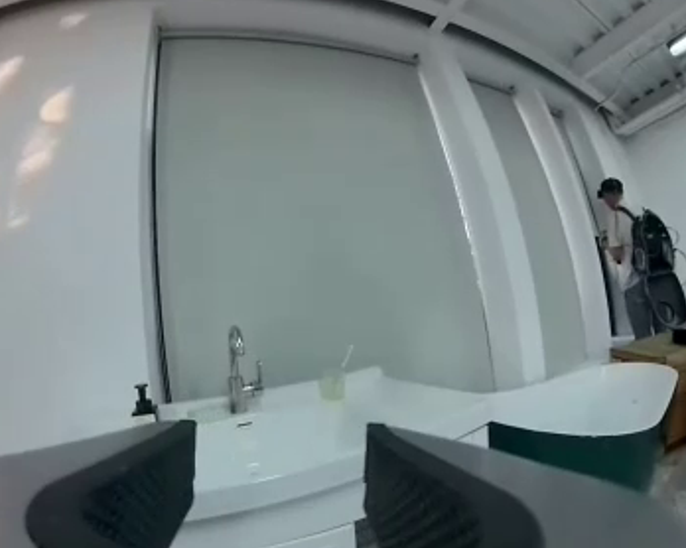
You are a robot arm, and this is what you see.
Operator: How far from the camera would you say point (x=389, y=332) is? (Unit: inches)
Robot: 50.7 inches
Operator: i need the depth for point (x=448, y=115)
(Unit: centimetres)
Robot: 172.5 centimetres
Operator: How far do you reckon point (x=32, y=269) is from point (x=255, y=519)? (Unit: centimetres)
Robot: 97.3 centimetres
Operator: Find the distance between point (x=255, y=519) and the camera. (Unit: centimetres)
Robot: 38.1 centimetres
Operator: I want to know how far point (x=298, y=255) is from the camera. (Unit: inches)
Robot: 46.6 inches
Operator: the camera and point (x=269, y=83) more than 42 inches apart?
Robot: Yes
